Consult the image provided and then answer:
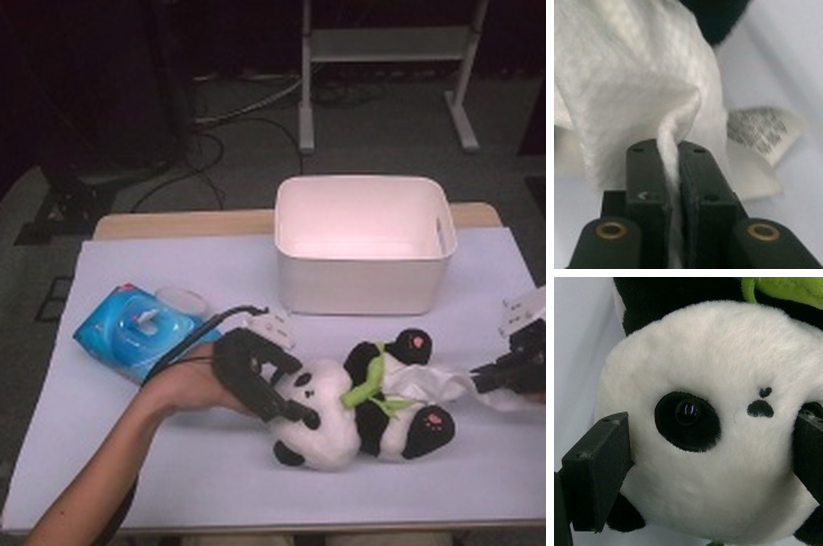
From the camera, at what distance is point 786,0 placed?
0.238 m

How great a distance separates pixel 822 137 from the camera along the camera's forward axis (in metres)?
0.210

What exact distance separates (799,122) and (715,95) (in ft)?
0.293

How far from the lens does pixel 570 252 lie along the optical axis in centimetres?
18.5

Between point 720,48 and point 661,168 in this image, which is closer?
point 661,168

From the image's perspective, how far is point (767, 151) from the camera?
20.5 cm

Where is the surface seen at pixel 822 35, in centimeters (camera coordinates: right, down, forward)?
(7.5, -5.7, 23.1)

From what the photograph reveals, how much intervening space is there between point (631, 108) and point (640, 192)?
0.135 ft

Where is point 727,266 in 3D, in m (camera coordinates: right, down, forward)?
(0.007, 0.026, 0.074)

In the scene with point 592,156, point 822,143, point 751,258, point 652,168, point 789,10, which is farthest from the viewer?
point 789,10

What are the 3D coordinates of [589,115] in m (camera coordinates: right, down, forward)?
(-0.028, -0.005, 0.103)

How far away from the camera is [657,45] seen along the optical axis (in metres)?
0.123

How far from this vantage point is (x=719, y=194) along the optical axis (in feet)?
0.261

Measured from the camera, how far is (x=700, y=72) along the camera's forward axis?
0.438 feet

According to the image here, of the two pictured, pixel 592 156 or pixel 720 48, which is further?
pixel 720 48

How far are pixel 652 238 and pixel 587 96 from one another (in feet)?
0.146

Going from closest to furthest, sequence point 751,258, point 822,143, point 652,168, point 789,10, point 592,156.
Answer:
1. point 751,258
2. point 652,168
3. point 592,156
4. point 822,143
5. point 789,10

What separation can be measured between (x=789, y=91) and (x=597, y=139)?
0.139m

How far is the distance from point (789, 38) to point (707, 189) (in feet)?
0.562

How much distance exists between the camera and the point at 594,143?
0.109 metres

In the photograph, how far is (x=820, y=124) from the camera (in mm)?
213

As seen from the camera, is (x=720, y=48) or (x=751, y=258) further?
(x=720, y=48)

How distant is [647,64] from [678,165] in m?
0.038
